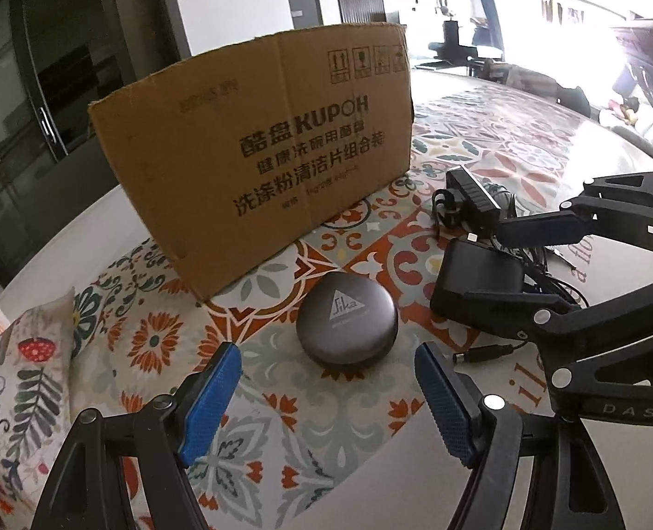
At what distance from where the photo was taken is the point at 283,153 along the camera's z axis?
0.167m

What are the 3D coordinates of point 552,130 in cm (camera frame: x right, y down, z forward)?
(41.1, -25.0, 35.3)

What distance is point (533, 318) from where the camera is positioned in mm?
83

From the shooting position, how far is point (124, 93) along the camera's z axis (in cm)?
8.7

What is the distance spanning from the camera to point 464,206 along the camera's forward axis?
0.649ft

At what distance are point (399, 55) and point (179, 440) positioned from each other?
0.262 meters

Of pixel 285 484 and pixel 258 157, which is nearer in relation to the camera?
pixel 285 484

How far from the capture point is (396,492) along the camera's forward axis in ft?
0.317

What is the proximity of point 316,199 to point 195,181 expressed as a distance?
9.4cm

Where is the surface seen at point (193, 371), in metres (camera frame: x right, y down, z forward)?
(-0.083, 0.066, 0.155)

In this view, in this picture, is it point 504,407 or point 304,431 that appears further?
point 304,431

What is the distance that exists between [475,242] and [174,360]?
0.673 feet

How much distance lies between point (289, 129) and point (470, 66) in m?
4.321

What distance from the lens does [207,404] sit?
7.8 cm

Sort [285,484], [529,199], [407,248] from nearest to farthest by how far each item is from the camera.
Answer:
[285,484]
[407,248]
[529,199]

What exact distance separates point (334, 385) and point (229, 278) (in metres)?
0.104

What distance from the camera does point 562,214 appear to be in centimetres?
10.5

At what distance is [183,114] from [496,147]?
1.184 feet

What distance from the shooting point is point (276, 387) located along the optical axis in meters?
0.143

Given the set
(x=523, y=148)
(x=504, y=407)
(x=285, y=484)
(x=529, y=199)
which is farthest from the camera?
(x=523, y=148)

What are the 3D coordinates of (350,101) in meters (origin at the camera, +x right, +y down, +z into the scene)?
(0.016, -0.114, 0.174)

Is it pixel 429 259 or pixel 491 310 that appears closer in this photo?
pixel 491 310

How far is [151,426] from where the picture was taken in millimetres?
59
